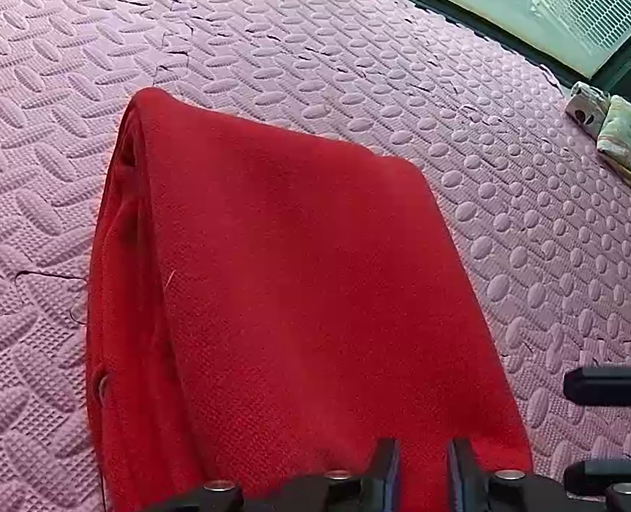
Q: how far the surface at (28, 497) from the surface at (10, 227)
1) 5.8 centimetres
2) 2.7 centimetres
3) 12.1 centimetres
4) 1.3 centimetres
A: 3)
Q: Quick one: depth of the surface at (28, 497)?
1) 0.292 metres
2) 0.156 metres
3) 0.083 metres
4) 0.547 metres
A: 2)
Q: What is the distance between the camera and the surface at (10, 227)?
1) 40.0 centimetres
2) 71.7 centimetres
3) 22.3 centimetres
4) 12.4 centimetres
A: 3)
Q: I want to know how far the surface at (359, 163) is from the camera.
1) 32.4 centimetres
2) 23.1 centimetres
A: 2)
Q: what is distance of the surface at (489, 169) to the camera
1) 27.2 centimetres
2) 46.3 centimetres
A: 2)
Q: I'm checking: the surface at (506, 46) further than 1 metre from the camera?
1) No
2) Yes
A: 1)
